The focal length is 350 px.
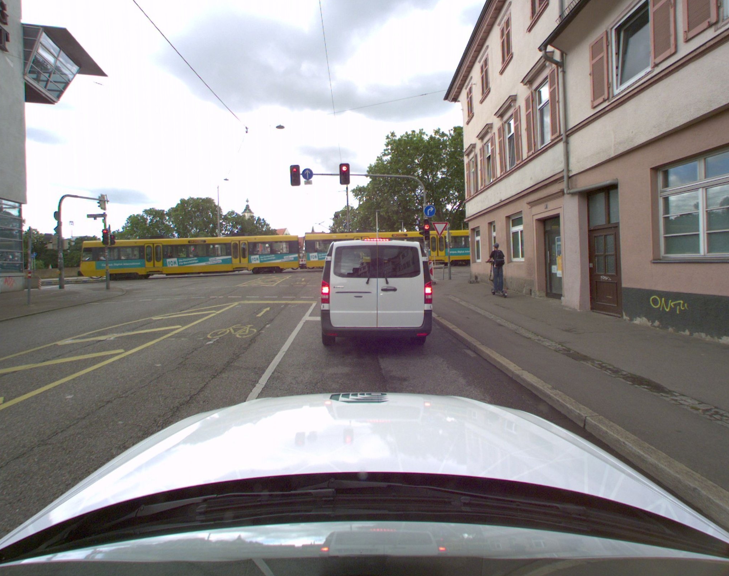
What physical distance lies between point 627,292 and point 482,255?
9.71 metres

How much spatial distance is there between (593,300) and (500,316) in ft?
8.49

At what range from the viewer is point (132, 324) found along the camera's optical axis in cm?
822

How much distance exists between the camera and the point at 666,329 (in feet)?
22.5

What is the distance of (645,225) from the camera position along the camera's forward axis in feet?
23.3

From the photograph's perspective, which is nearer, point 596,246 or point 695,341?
point 695,341

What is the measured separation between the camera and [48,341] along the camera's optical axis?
6770 mm

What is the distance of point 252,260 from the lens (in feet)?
101

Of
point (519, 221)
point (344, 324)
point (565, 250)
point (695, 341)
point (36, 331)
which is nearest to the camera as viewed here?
point (344, 324)

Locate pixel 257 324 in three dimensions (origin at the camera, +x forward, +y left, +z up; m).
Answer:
(8.16, 2.53, -0.82)

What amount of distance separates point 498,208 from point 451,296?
453cm

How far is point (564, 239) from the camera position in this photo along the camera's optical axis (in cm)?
978

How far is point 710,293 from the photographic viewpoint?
19.6 feet

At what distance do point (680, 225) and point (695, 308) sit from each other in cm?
157

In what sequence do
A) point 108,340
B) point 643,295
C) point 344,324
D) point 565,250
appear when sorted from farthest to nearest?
point 565,250 > point 643,295 > point 108,340 > point 344,324

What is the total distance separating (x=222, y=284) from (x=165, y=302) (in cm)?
809

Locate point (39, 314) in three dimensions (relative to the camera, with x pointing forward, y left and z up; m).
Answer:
(11.00, 10.52, -0.83)

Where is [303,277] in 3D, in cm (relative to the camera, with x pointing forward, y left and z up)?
(2482, 446, 84)

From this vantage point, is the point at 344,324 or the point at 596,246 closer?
the point at 344,324

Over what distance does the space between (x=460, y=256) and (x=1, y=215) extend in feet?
106

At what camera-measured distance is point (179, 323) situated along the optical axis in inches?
323

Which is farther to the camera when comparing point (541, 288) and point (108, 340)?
point (541, 288)

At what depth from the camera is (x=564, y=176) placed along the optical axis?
9.40 m
